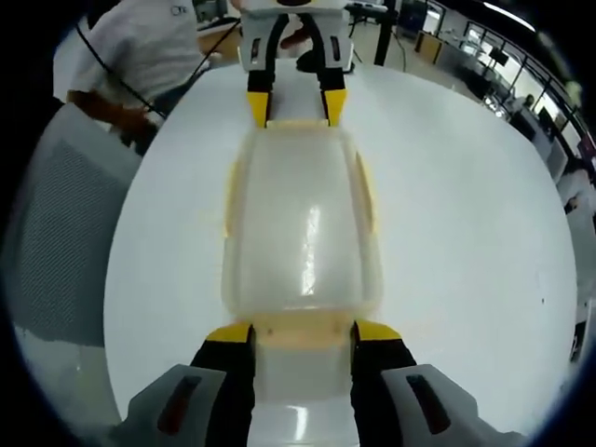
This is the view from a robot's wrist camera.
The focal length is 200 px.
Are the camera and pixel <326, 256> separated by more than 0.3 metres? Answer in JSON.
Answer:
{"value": false}
